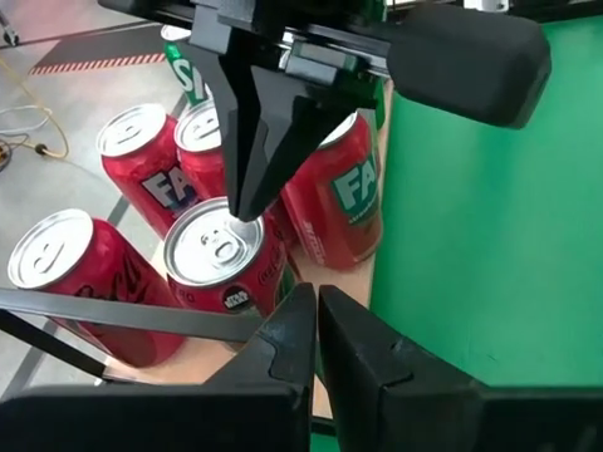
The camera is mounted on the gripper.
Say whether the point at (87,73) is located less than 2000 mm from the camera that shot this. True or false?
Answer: false
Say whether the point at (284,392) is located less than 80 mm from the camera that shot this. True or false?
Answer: true
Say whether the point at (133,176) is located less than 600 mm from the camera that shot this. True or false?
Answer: true
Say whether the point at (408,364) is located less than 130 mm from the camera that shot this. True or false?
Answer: true
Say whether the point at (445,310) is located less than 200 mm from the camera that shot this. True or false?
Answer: false
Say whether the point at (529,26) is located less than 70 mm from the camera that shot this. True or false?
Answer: false
